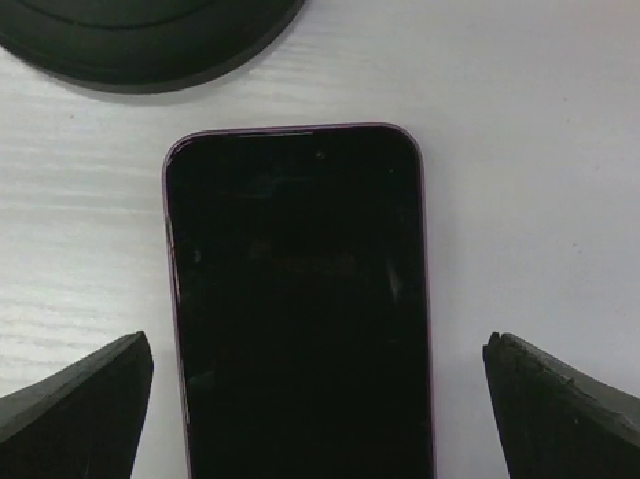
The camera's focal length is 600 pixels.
- 7 cm forward along the gripper axis — would that still leave it short of the phone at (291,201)?
A. Yes
B. No
- B
- teleop check: sideways distance from claw to the phone?
- Left 0.7 cm.
